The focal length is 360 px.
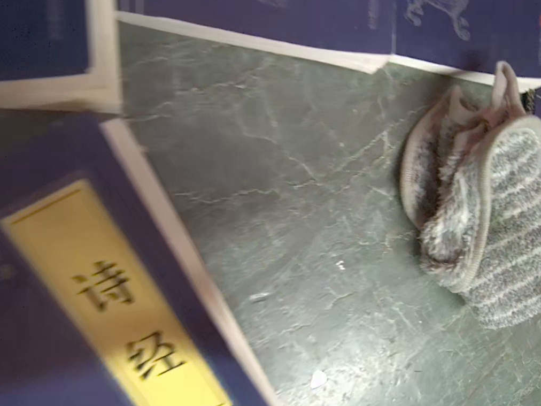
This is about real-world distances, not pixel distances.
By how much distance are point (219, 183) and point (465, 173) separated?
5.16 inches

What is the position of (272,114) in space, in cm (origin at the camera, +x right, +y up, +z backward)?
(0.3, 4.2, -19.3)

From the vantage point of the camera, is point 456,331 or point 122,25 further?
point 456,331

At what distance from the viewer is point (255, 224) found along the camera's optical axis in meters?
0.187

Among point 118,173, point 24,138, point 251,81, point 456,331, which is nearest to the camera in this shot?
point 118,173

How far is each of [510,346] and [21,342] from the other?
0.903 ft

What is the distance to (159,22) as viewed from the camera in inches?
6.98

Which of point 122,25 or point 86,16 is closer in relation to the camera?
point 86,16

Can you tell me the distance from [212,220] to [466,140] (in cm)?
14.3

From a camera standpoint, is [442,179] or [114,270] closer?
[114,270]

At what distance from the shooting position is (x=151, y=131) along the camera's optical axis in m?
0.178

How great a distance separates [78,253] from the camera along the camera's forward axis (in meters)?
0.127

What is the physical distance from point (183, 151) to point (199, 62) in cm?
4.1

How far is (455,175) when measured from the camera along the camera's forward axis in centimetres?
19.1

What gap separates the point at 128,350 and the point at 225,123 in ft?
0.340

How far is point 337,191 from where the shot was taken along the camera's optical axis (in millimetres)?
201

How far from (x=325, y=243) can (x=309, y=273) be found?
1.8 centimetres

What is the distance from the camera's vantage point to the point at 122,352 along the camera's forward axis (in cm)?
13.5

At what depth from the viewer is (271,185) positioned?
7.51 inches

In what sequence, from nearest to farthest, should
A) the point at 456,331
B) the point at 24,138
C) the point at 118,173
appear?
the point at 118,173 < the point at 24,138 < the point at 456,331

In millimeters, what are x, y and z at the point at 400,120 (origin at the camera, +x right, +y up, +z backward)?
(81, 47, -215)

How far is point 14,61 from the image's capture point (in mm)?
138

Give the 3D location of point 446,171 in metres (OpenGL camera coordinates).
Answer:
(0.102, 0.017, -0.196)
